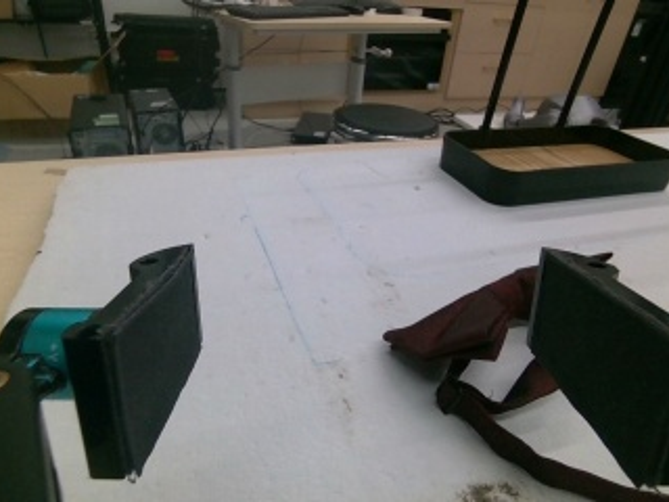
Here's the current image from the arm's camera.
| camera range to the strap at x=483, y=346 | 19 centimeters |
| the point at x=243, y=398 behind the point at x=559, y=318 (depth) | 9 centimeters |
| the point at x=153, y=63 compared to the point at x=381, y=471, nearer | The point at x=381, y=471 |
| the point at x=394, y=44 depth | 265 centimeters |
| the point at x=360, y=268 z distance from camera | 28 centimeters |
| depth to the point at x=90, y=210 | 31 centimeters |
